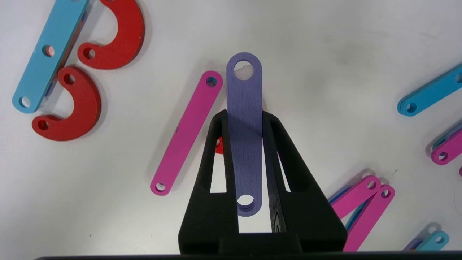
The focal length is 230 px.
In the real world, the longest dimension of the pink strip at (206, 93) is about 13.0 cm.
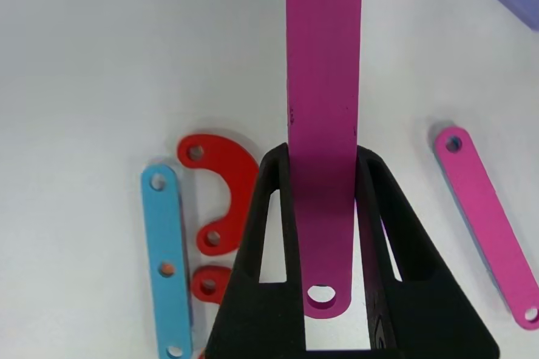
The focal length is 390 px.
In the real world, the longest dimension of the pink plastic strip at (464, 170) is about 13.2 cm.
